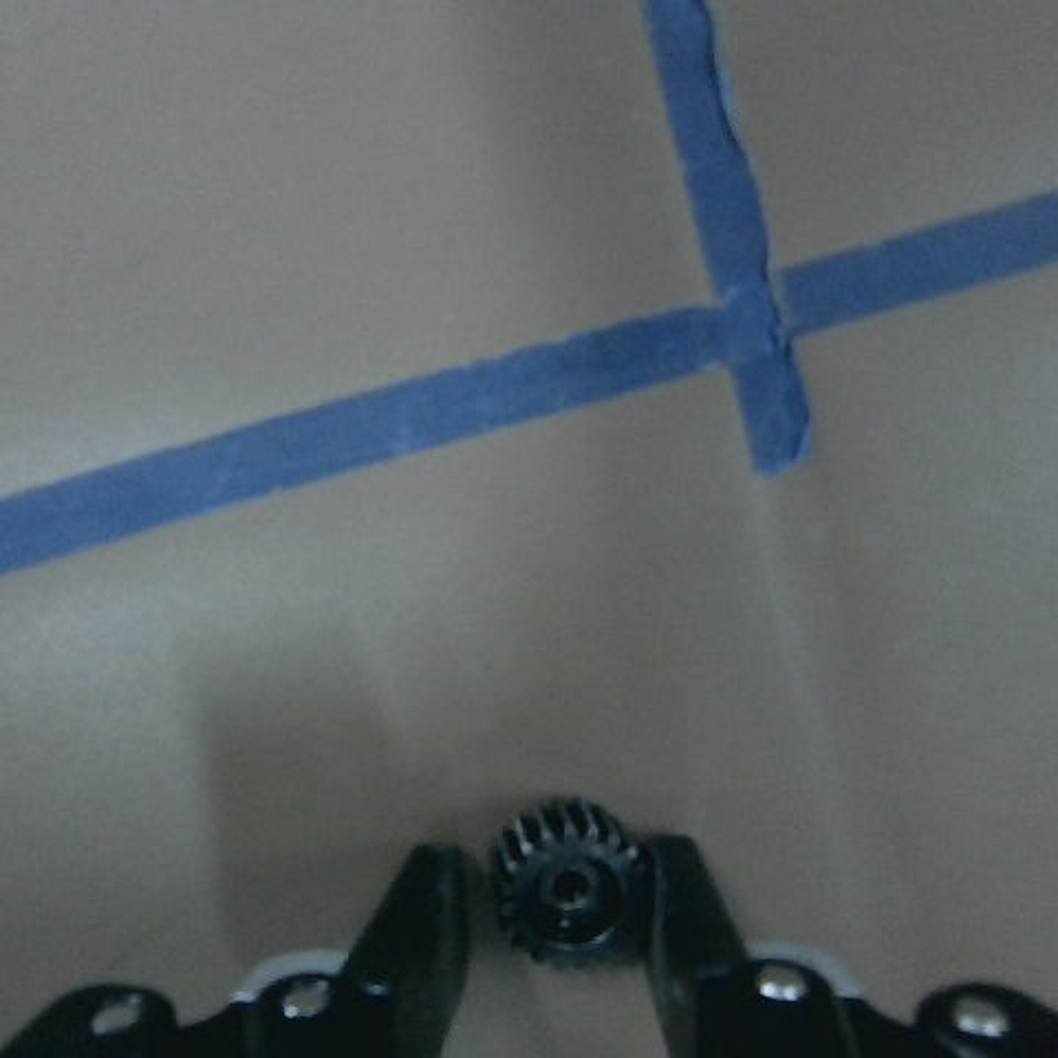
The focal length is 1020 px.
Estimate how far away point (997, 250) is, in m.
0.15
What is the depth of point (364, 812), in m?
0.15
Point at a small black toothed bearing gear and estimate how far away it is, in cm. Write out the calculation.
Position in the image: (569, 869)
Opposite edges: (494, 893), (647, 874)
Span in pixels = sqrt((647 - 494)^2 + (893 - 874)^2) = 154 px
True span ≈ 2.2 cm
Distance from the camera = focal length * true span / span in pixels = 1020 * 2.2 / 154 = 14.6 cm
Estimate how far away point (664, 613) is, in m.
0.15
